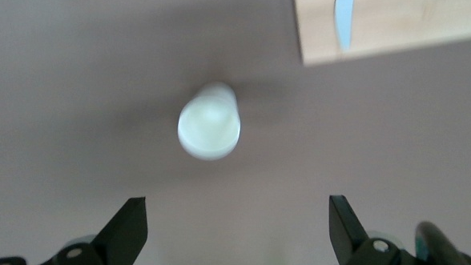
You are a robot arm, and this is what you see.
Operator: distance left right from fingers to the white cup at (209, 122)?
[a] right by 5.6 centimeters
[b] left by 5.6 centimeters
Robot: b
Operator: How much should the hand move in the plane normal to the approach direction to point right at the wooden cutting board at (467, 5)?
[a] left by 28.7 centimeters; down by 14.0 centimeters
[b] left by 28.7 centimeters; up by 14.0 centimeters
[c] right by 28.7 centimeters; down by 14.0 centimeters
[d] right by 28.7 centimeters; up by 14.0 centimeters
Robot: d
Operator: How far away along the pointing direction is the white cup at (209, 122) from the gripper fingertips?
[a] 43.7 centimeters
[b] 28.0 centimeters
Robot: b
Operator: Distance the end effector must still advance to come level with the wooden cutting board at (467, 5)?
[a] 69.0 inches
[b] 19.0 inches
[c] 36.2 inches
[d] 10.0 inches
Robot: d
